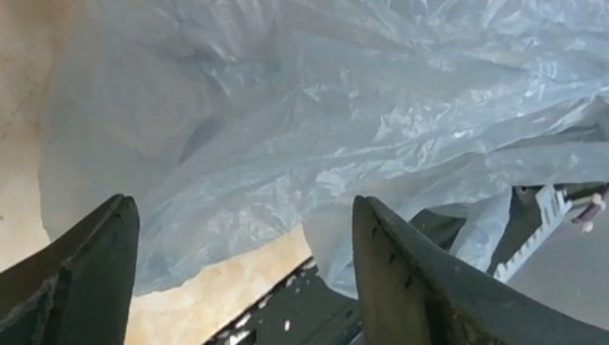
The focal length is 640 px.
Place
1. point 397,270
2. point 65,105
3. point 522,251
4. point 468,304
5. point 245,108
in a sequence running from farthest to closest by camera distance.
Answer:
point 522,251, point 65,105, point 245,108, point 397,270, point 468,304

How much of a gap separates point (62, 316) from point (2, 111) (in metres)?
0.209

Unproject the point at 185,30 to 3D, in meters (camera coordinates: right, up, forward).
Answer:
(-0.035, 0.041, 0.181)

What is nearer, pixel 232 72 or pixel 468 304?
pixel 468 304

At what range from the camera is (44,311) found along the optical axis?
0.273ft

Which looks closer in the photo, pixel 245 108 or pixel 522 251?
pixel 245 108

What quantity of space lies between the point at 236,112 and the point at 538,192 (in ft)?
1.350

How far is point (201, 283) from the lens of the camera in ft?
1.129

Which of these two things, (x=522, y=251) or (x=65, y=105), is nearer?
(x=65, y=105)

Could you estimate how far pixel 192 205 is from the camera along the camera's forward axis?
17.9 centimetres

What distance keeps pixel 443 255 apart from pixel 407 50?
0.277 feet

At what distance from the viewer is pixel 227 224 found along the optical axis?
0.187 meters

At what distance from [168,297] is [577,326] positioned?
0.901 feet

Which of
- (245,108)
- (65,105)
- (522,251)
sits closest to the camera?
(245,108)

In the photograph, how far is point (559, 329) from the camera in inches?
3.19

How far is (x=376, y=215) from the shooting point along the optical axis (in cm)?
13.4

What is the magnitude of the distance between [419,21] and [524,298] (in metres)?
0.099

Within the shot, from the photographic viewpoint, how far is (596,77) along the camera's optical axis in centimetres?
21.0

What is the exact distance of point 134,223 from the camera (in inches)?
5.62

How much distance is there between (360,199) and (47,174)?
6.89 inches

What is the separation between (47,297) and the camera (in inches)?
3.40

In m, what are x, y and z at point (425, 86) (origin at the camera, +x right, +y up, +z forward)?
(0.034, 0.025, 0.184)

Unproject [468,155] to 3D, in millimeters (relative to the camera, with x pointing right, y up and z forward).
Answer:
(56, 6, 229)
